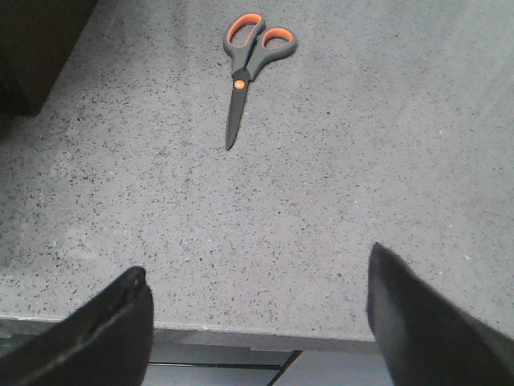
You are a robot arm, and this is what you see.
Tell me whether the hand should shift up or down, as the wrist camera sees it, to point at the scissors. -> up
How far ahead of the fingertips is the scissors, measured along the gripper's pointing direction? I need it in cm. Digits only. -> 34.8
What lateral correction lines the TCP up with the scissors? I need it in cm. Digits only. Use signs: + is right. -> -1.1
